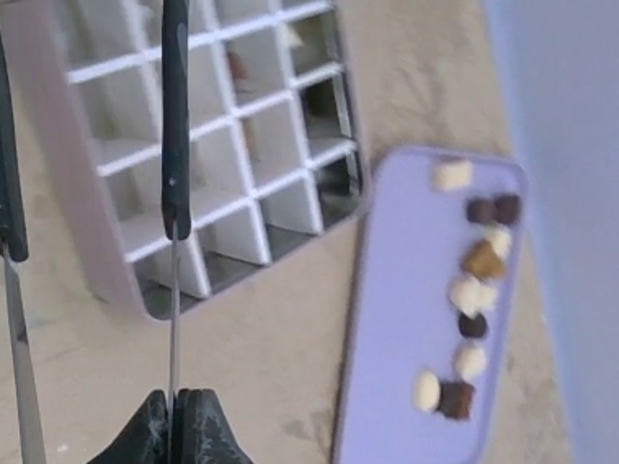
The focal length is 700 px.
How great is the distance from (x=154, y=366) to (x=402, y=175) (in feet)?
0.844

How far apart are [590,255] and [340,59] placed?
1.292 feet

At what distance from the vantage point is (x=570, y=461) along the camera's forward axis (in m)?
0.890

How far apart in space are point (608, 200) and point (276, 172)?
0.378m

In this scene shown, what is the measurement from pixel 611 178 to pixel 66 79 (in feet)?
1.663

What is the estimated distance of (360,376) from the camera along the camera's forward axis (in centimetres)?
57.5

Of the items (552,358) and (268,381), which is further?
(552,358)

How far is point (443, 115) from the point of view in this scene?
60.6cm

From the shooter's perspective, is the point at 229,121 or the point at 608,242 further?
the point at 608,242

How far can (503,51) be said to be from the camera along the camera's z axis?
0.648m

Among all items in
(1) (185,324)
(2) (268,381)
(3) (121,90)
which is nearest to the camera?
(3) (121,90)

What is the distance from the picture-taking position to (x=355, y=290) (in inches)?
21.98

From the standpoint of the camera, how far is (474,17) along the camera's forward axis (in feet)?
2.024

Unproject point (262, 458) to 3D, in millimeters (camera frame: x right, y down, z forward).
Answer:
(-36, 168, 512)

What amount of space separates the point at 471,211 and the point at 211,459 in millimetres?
566

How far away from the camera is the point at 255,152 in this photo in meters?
0.422

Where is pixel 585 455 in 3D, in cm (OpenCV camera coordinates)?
(33.7, 27.5, 88.7)

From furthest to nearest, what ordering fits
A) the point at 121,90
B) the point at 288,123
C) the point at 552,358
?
the point at 552,358 > the point at 288,123 > the point at 121,90

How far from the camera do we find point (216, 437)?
11.3 cm

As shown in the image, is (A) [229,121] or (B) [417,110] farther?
(B) [417,110]

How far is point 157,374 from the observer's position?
0.436 m

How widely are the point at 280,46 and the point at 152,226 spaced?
0.126m

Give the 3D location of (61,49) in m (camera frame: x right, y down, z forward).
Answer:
(-0.111, -0.081, 0.309)
